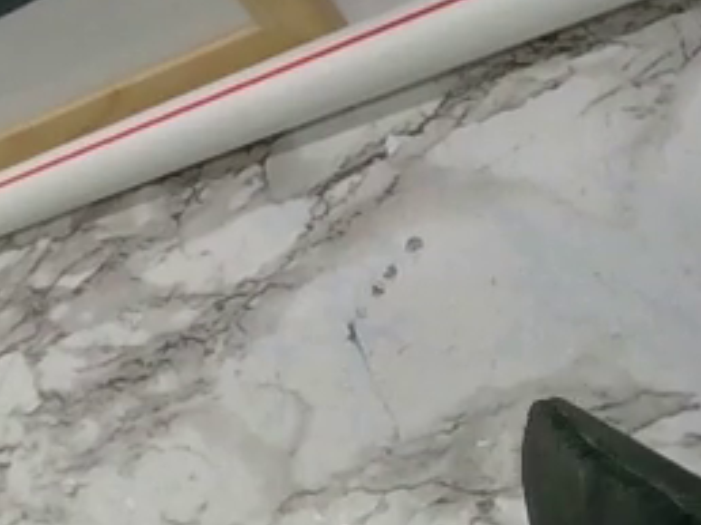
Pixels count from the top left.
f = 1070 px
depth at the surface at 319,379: 35.7 centimetres.
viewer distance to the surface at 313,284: 36.8 centimetres.
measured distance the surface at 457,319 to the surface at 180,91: 14.2 centimetres.
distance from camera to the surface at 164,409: 38.7 centimetres.
